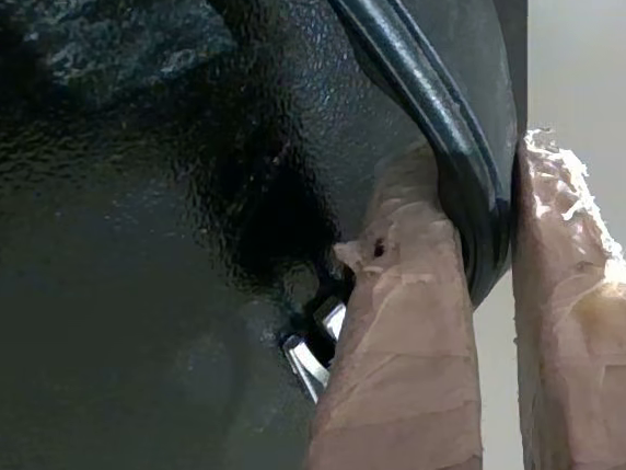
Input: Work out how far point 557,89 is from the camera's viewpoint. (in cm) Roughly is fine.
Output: 45 centimetres
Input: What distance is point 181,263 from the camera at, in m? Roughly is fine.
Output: 0.13 metres
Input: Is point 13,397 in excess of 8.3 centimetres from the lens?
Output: yes
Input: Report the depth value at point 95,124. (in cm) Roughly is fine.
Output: 11 centimetres
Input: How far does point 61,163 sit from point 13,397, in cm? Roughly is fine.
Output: 4 centimetres
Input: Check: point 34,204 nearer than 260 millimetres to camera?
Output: yes
